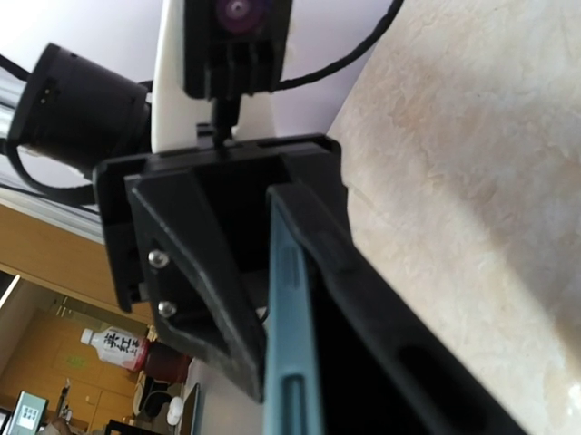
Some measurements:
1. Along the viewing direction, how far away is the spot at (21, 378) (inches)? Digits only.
194.2
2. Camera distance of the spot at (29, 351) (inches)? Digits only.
201.7
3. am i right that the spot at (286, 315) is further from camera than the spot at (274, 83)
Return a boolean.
False
